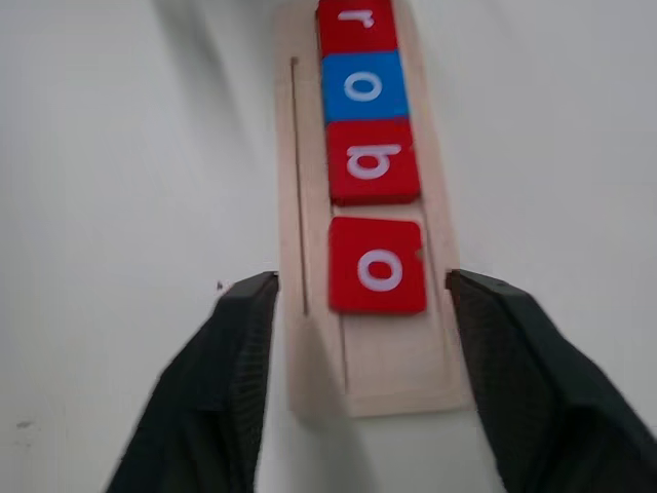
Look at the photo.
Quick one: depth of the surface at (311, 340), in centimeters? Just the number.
13.5

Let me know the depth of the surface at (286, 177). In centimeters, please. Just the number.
16.1

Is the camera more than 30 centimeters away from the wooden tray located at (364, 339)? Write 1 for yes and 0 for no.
0

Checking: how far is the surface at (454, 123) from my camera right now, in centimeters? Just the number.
15.9

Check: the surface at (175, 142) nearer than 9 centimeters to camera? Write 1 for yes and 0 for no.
0

